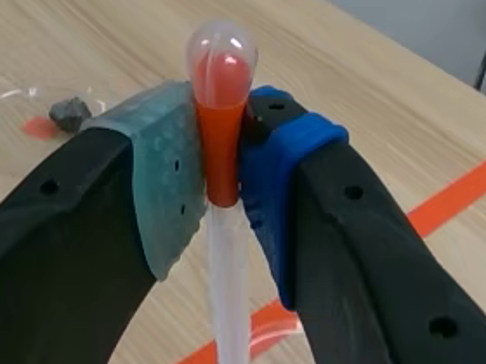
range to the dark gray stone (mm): 423
